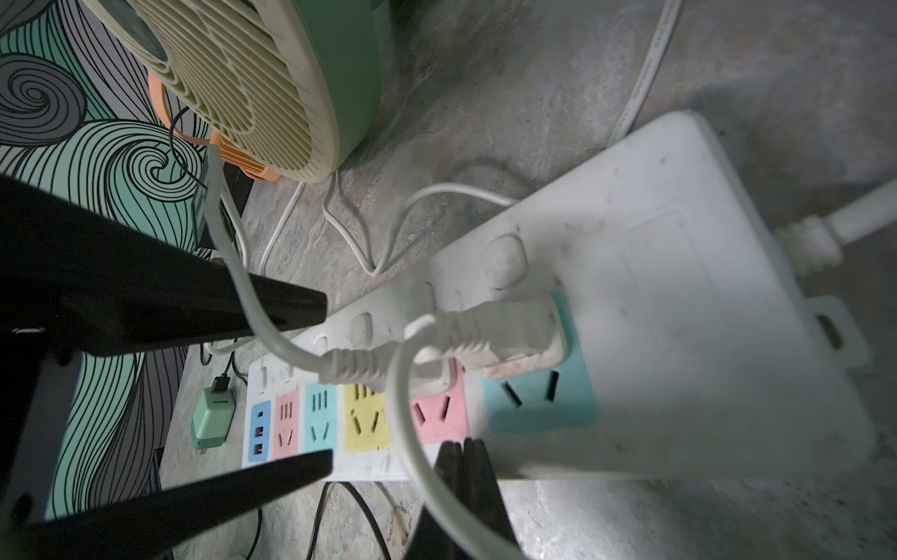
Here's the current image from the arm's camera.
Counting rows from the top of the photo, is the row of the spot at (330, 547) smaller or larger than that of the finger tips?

Larger

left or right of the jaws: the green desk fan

Left

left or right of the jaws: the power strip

Right

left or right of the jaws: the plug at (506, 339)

Right

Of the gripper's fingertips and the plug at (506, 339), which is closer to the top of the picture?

The plug at (506, 339)

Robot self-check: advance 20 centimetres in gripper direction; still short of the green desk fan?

No

